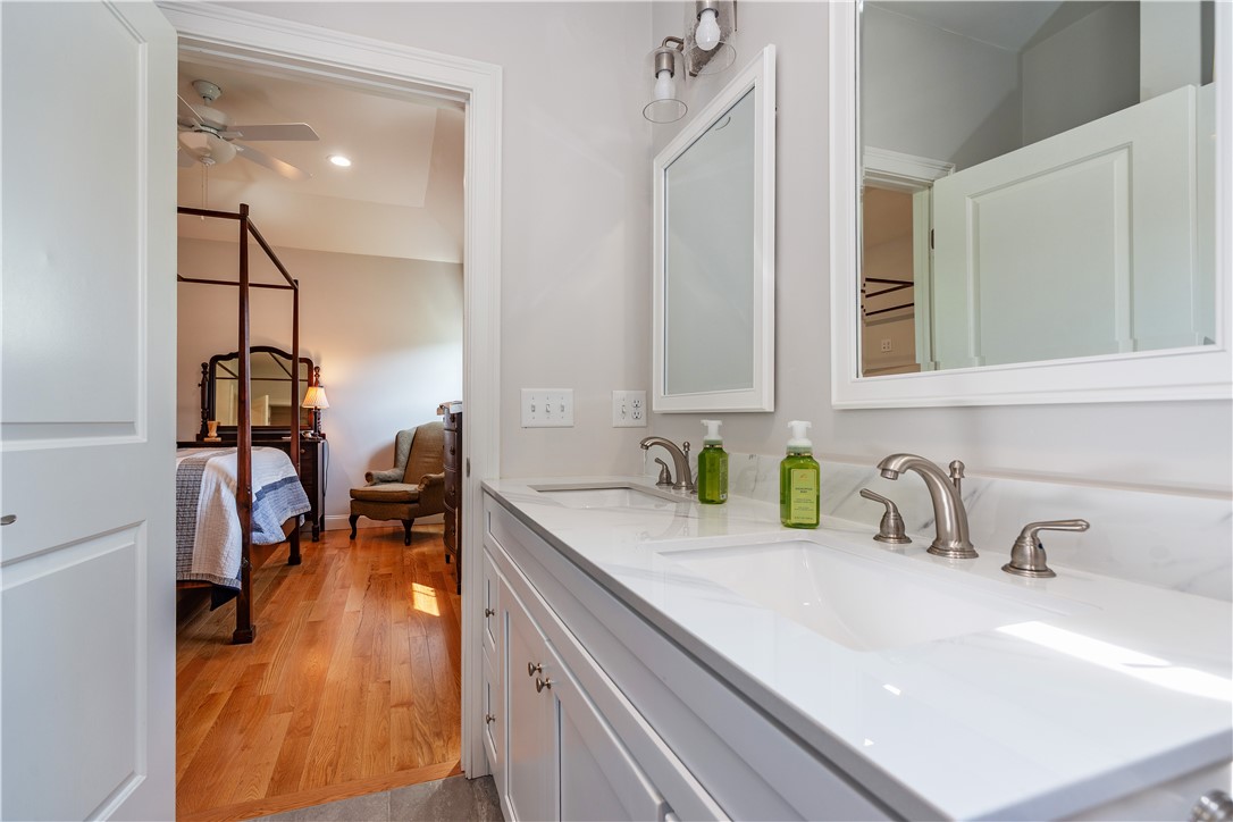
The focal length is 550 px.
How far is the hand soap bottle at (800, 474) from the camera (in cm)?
99.9
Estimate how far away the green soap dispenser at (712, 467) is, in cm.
127.4
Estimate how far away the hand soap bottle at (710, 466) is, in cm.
127.4
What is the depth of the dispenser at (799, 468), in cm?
99.9
